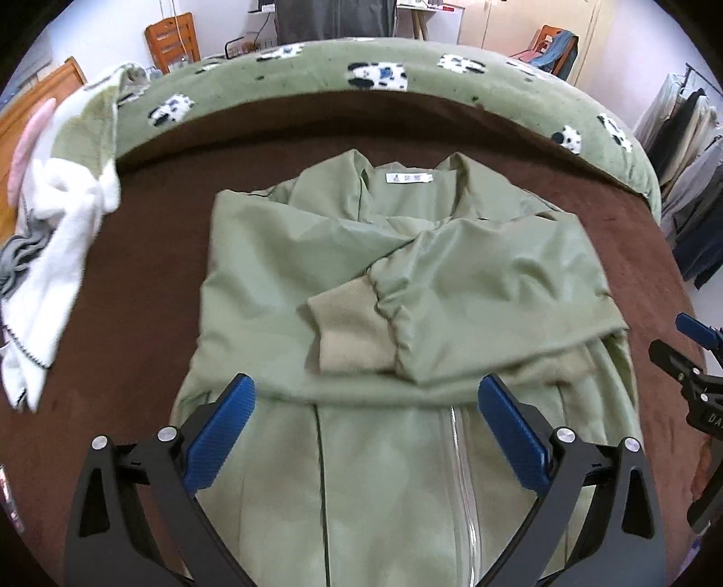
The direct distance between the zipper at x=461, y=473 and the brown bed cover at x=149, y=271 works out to 43.5 cm.
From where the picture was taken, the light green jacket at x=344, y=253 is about 26.6 cm away.
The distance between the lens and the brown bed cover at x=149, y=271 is 29.7 cm.
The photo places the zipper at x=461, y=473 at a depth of 19.7 cm.
